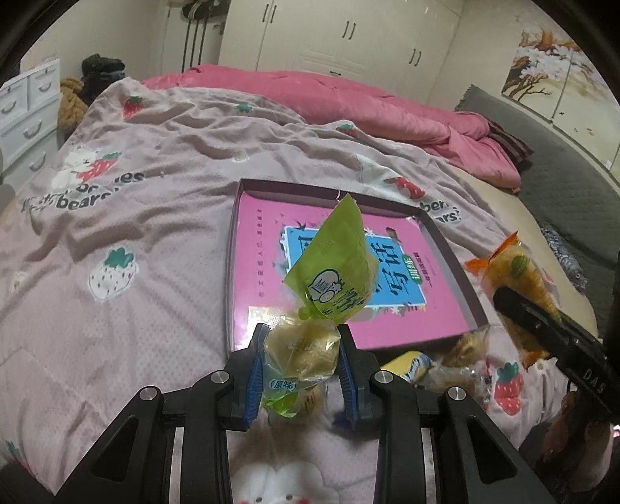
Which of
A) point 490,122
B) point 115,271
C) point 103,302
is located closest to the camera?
point 103,302

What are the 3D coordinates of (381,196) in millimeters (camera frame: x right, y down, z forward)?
(130, -103, 424)

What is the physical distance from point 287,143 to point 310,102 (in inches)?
10.66

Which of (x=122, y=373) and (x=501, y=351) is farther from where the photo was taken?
(x=501, y=351)

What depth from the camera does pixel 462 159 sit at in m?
0.895

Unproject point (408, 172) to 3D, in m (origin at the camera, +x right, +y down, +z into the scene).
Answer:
(0.231, -0.189, 0.523)

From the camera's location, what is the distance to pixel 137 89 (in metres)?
0.396

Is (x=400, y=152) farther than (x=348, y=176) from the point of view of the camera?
Yes

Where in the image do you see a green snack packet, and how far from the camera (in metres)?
[333, 269], 0.085 metres

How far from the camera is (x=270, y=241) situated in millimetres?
276

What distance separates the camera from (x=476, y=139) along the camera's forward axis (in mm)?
1188

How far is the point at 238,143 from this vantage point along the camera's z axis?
411 millimetres

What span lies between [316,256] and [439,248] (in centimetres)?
33.1

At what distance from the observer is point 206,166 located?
346 mm

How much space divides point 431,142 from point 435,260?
2.543ft

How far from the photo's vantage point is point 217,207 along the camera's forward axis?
0.286 m

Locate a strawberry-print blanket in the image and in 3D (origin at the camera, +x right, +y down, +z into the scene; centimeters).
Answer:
[151,218], at (-18.2, -4.2, 23.7)

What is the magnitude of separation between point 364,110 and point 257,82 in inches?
13.75

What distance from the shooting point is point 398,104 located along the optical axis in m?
1.161
